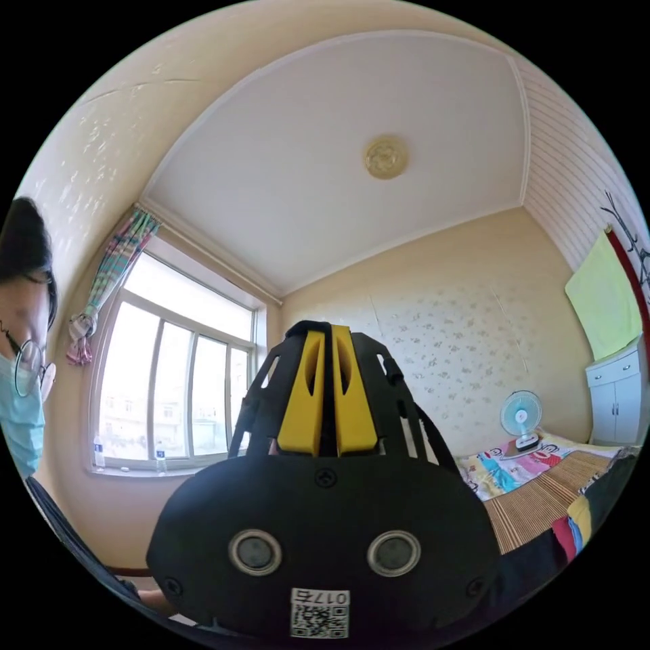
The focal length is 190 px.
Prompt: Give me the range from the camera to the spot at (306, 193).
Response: 1.646 metres

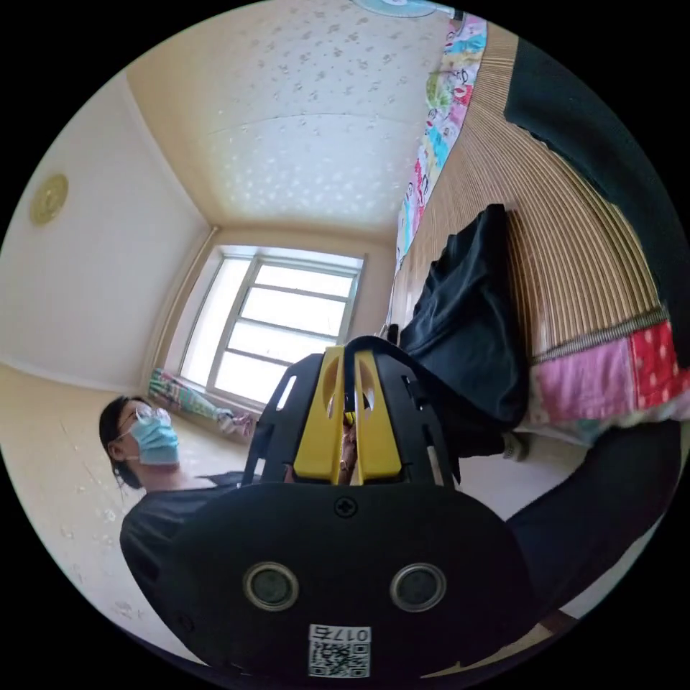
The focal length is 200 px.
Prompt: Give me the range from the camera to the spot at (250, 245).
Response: 2.175 metres

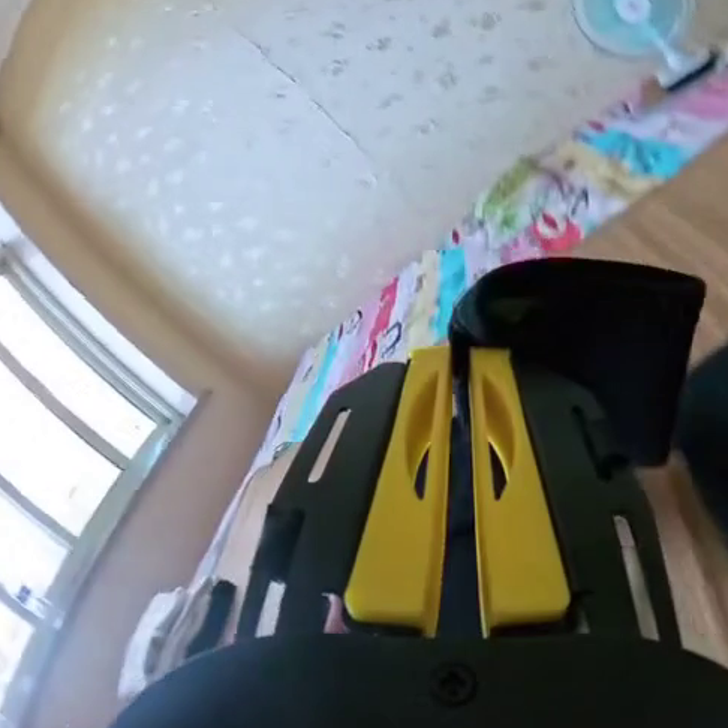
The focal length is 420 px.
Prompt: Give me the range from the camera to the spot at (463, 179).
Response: 1.510 metres

